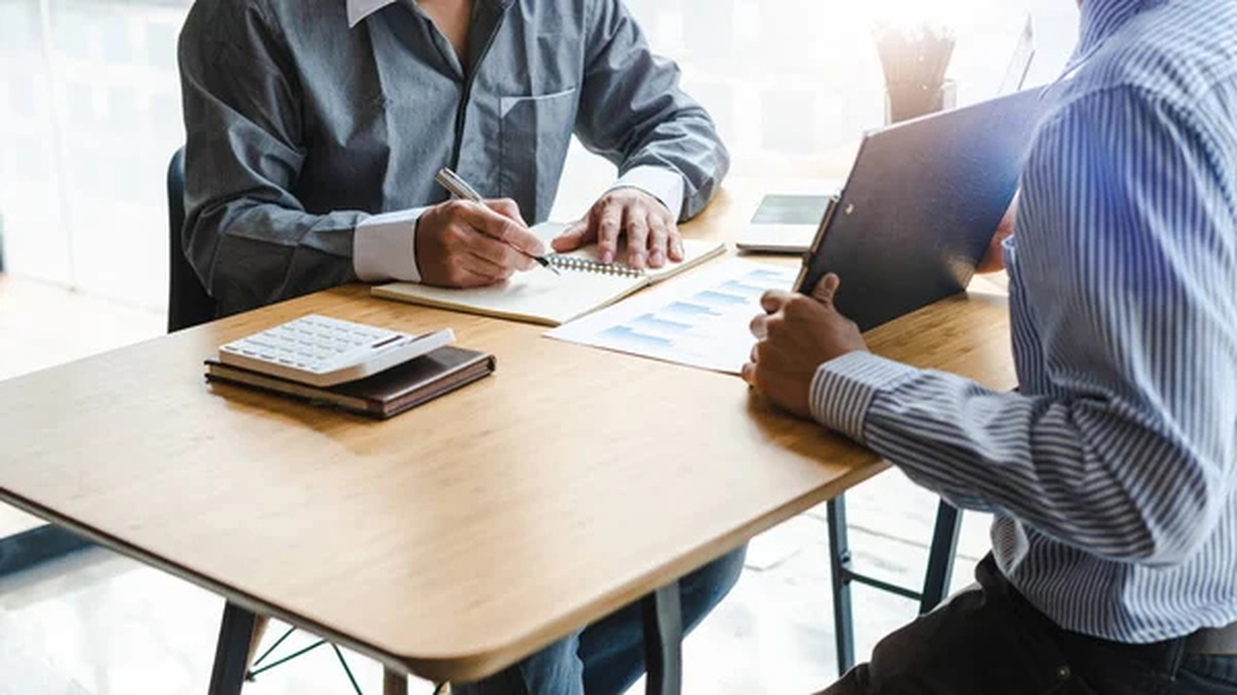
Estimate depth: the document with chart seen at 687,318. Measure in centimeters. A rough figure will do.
173
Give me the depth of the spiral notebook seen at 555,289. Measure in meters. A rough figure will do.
1.82
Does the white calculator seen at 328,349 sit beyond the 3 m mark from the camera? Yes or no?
no
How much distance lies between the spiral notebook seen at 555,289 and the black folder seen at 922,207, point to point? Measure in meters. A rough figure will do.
0.35
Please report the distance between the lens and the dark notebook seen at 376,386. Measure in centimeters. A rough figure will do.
155
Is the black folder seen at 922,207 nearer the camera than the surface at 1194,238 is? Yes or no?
no
